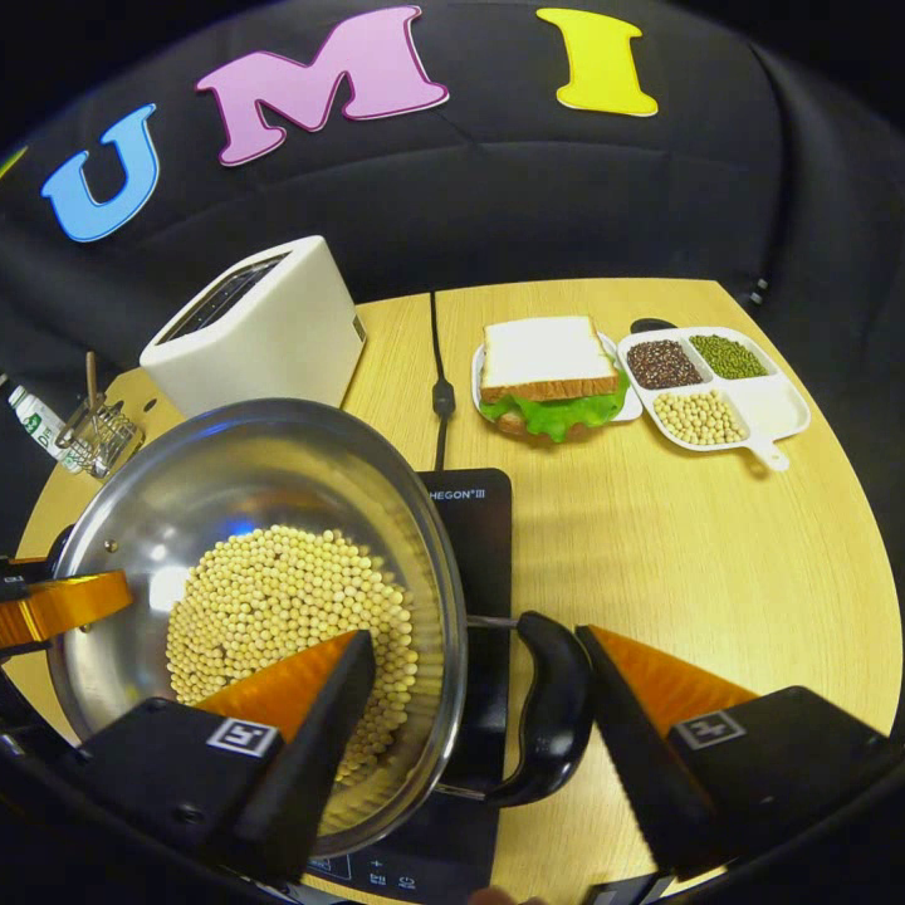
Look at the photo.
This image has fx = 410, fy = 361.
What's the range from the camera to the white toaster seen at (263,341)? About 26.0 centimeters from the camera.
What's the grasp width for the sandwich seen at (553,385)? Around 10.9 centimeters across.
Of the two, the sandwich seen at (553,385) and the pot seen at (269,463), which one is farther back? Looks like the sandwich.
